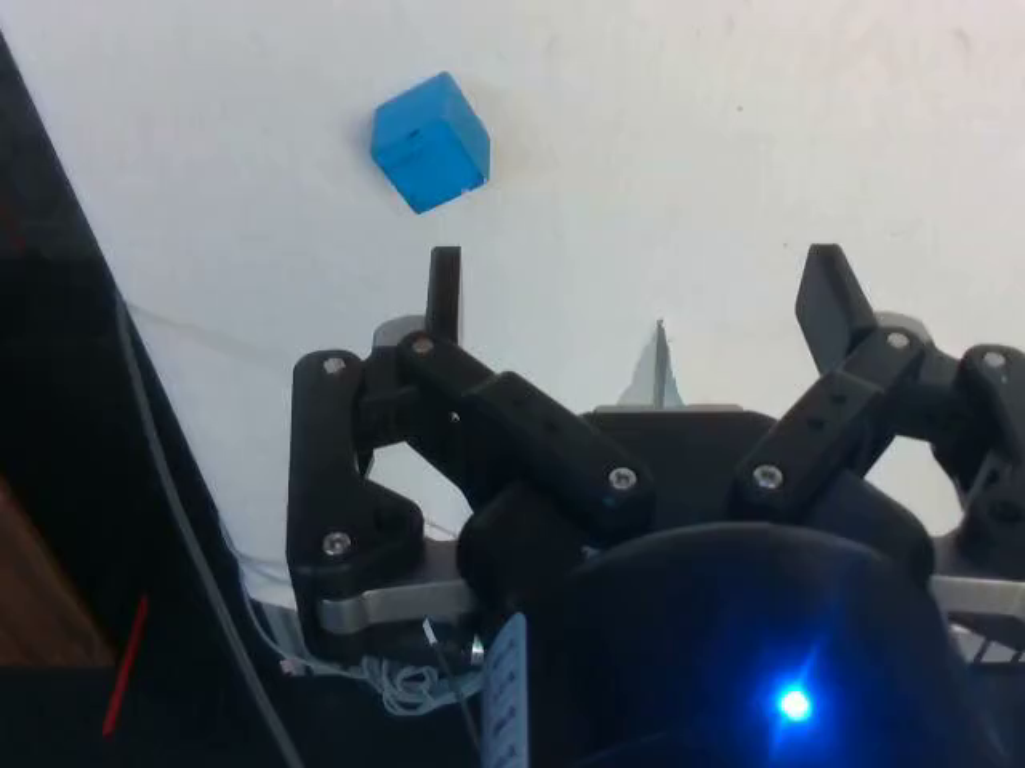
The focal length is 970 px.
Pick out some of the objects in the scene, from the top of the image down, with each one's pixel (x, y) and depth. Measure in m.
- blue cube: [428, 141], 0.535 m
- red stick: [109, 724], 1.104 m

